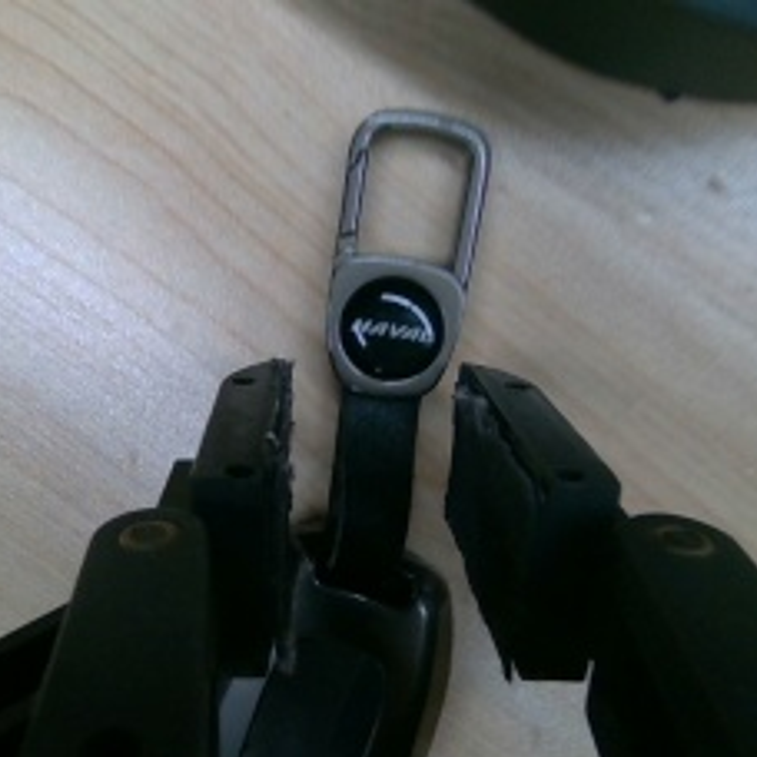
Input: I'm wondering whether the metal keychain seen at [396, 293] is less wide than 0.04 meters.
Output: Yes.
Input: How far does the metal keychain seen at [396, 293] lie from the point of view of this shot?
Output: ~91 millimeters.
